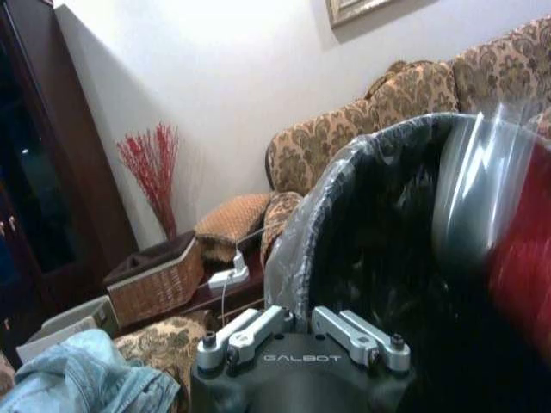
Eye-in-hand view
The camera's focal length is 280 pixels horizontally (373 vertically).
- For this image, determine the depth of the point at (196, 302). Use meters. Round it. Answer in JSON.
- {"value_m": 1.4}
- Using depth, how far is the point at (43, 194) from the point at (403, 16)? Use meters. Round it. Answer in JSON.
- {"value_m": 2.5}
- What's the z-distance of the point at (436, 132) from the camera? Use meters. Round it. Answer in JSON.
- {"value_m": 0.3}
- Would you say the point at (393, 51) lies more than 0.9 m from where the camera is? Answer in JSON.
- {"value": true}
